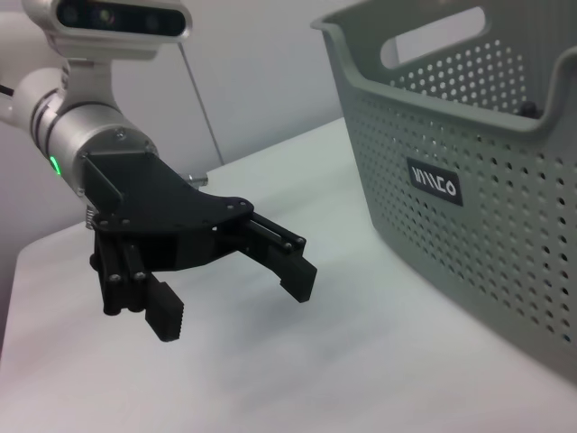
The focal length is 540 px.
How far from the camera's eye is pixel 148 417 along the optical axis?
388mm

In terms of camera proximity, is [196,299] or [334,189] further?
[334,189]

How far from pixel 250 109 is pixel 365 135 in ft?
1.318

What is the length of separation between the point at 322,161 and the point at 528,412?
453mm

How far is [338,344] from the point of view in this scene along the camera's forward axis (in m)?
0.397

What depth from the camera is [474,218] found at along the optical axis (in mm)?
322

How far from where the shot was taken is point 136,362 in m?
0.448

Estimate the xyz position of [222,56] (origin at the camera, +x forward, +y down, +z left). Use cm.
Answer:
(75.3, -22.3, 9.9)

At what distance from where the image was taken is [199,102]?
2.513 feet

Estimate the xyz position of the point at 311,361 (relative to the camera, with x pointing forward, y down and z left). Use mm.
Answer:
(389, 101, -12)

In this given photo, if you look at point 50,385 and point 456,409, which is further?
point 50,385

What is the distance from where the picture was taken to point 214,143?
31.50 inches

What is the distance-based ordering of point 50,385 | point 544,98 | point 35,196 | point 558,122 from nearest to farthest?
point 558,122
point 50,385
point 544,98
point 35,196

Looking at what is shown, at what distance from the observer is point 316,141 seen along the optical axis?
2.580ft

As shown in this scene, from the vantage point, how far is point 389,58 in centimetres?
85.0

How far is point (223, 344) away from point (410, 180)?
0.638 feet

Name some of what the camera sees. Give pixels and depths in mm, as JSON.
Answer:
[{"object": "bin", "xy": [505, 225], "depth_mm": 298}]

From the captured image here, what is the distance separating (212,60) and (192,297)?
0.377 metres
